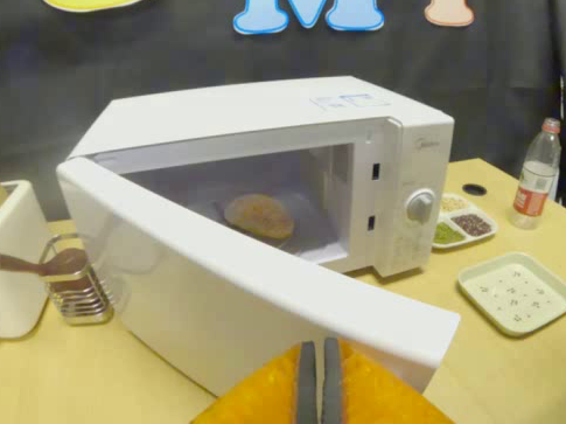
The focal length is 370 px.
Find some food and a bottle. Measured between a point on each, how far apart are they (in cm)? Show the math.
Food: pixel (259, 216), depth ≈ 57.4 cm
Bottle: pixel (536, 174), depth ≈ 59.8 cm
Gap across the image ≈ 49.5 cm
Depth gap = 59.8 - 57.4 = 2.4 cm
Total distance = √(gap across the image² + depth gap²) = √(49.5² + 2.4²) = 49.6 cm
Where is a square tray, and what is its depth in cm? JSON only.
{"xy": [517, 292], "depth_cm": 50.3}
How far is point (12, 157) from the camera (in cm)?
56.6
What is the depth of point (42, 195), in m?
0.632
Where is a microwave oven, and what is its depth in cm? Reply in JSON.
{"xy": [319, 137], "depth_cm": 40.1}
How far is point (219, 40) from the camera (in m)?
0.698
